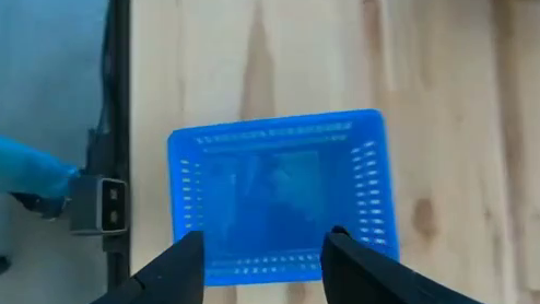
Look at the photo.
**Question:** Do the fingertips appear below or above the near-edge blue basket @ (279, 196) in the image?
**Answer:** below

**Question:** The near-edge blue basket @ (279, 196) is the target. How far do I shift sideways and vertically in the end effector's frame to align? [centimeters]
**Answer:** 2.9 to the right, then 5.8 down

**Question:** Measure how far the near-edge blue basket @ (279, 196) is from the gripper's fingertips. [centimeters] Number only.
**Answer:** 19.0

